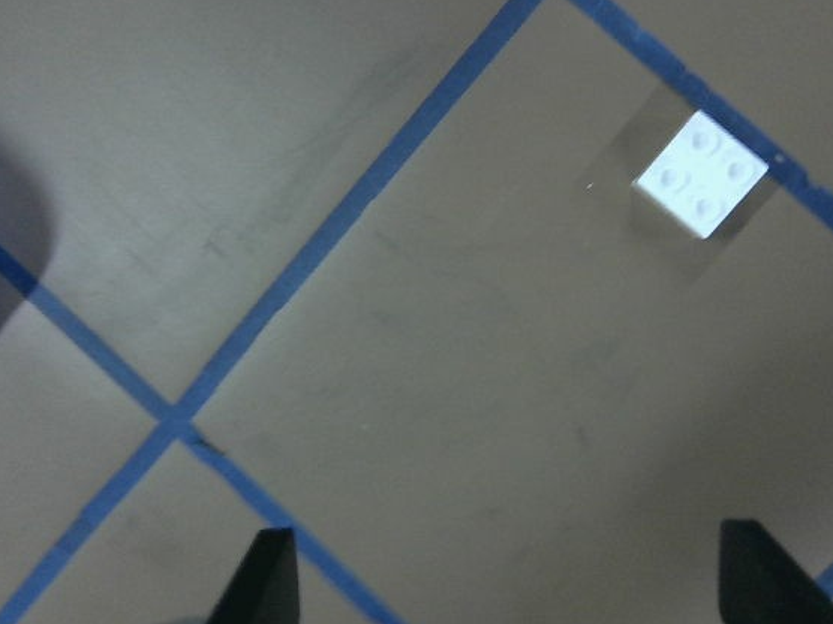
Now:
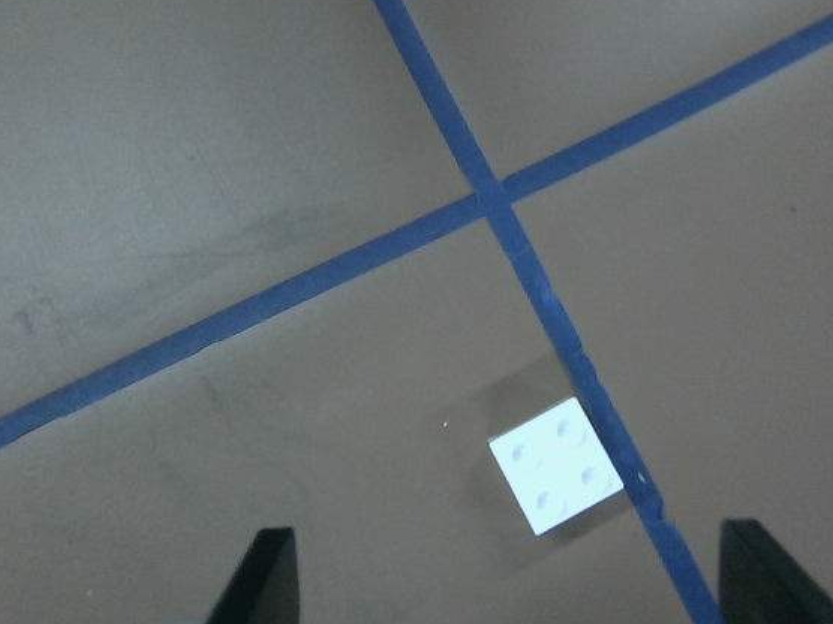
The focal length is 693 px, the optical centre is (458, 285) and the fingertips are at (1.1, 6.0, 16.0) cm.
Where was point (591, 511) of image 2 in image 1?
[745, 200]
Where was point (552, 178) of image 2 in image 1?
out of view
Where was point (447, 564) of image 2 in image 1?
[637, 293]
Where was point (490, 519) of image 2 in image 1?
[658, 245]
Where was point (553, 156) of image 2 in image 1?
out of view
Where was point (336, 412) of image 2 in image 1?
[494, 214]
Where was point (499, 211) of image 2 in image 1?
out of view
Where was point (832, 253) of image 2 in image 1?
out of view
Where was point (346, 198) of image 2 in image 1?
[424, 28]
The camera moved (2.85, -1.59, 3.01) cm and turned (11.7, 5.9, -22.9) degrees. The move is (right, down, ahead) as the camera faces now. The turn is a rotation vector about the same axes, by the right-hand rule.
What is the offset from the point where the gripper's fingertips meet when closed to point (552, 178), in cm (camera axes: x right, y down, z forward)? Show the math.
Match in image 1: out of view, so can't triangulate
Depth ≈ 25.6 cm
Right of the camera = (x - centre x) * depth / focal length = (552 - 458) * 25.6 / 693 = 3.5 cm
Down from the camera = (y - centre y) * depth / focal length = (178 - 285) * 25.6 / 693 = -4.0 cm
From the fingertips = (right, down, depth) - fingertips = (3.5, -4.0, 25.6) - (1.1, 6.0, 16.0) = (2.4, -10.0, 9.6) cm
Would closing now pinch that exact spot? no
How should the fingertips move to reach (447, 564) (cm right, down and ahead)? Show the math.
Match in image 1: (637, 293)
Lens distortion: small
With the camera's turn undone = (637, 293) rotated by (-11.7, -5.9, 22.9) degrees = (523, 488)
Disparity in x = 523 - 447 = 76 px
Pixels from centre = 523 - 458 = 65 px
Depth = (focal length * move right - pixels from centre * move ahead) / disparity = (693 * 2.85 - 65 * 3.01) / 76 = (1975.05 - 195.65) / 76 = 1779.4 / 76 = 23.4 cm
Right of the camera = (x - centre x) * depth / focal length = (447 - 458) * 23.4 / 693 = -0.4 cm
Down from the camera = (y - centre y) * depth / focal length = (564 - 285) * 23.4 / 693 = 9.4 cm
From the fingertips = (right, down, depth) - fingertips = (-0.4, 9.4, 23.4) - (1.1, 6.0, 16.0) = (-1.5, 3.4, 7.4) cm
Would closing now pinch that exact spot? no
